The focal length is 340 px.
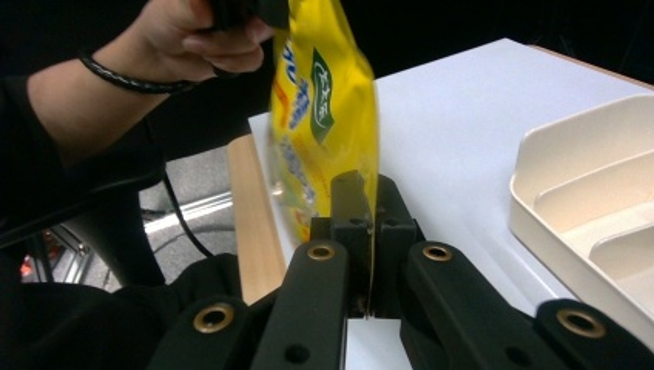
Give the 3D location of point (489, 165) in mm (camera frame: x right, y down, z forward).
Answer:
(184, -21, 376)

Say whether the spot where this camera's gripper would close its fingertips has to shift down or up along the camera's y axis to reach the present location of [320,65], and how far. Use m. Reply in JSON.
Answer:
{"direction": "up", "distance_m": 0.047}

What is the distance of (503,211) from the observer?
1.066ft

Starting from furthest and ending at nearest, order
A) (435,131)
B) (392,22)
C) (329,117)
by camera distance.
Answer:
(392,22) → (435,131) → (329,117)

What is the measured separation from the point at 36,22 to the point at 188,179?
0.82m

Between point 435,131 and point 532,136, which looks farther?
point 435,131

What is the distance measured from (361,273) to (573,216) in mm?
283

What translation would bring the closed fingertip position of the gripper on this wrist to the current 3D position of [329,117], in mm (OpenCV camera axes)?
(-8, -30, 6)

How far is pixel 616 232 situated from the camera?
28.2cm

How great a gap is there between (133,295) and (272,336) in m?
0.40

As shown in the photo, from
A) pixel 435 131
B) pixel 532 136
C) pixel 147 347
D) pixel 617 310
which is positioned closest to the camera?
pixel 617 310

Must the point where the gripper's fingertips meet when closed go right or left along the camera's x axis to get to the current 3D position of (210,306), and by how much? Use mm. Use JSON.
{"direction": "left", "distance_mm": 29}

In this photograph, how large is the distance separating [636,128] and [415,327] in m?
0.33

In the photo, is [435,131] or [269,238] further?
[435,131]

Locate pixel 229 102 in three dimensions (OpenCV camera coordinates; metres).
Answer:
(-0.413, -0.348, 1.422)

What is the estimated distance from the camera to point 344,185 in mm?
104

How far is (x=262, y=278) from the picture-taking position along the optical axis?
333 mm

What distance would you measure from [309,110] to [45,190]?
388 mm

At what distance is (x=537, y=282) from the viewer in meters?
0.27

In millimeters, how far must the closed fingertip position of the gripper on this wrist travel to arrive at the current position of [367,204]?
22

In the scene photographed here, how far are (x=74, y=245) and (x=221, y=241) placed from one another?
634mm

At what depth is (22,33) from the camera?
92.2 cm

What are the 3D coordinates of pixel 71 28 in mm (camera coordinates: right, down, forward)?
(-727, -445, 950)

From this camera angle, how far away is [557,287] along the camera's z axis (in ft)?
0.85

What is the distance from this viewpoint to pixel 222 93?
1394 mm

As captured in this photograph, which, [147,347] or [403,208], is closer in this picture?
[403,208]

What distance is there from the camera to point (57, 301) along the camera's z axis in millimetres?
279
